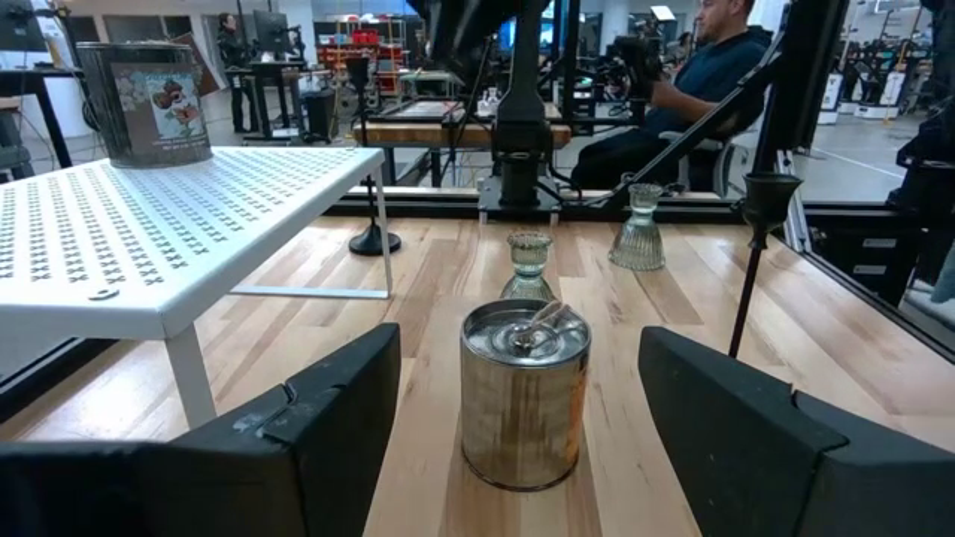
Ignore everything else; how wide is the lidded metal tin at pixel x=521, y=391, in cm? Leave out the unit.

6.9

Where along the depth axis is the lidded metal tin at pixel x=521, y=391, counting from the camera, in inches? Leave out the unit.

10.3

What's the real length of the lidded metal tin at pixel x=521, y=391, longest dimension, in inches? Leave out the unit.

4.4

